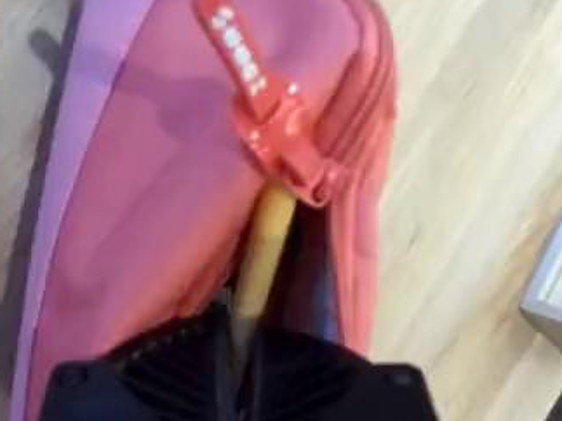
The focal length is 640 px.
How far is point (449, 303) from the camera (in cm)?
37.3
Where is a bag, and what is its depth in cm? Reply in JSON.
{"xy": [153, 173], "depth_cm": 17.2}
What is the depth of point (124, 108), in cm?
17.9
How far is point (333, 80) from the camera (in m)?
0.176
